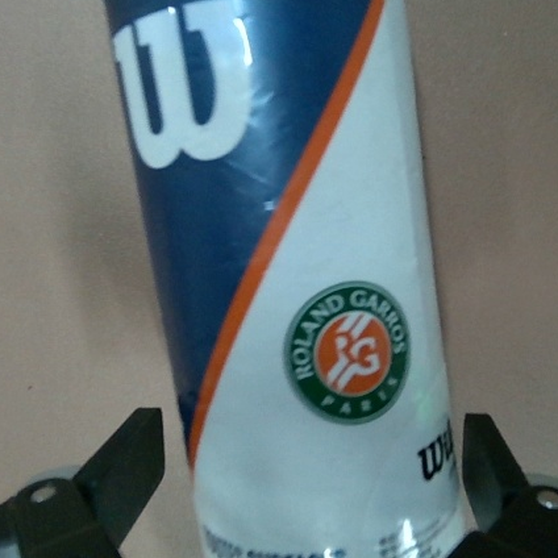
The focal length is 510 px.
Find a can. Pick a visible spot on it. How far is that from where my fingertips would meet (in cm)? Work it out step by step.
Where the fingertips would meet: pixel (314, 442), depth: about 16.4 cm
Can: pixel (284, 245), depth: about 10.2 cm
Forward = object depth - fingertip depth = 10.2 - 16.4 = -6.2 cm
Right of the fingertips: about -0.2 cm
Down from the fingertips: about -6.3 cm
Total distance = sqrt(forward^2 + right^2 + down^2) = sqrt((-6.2)^2 + (-0.2)^2 + (-6.3)^2) = 8.8 cm
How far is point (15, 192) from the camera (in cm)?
17.3
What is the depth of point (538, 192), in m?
0.181
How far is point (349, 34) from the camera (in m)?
0.102
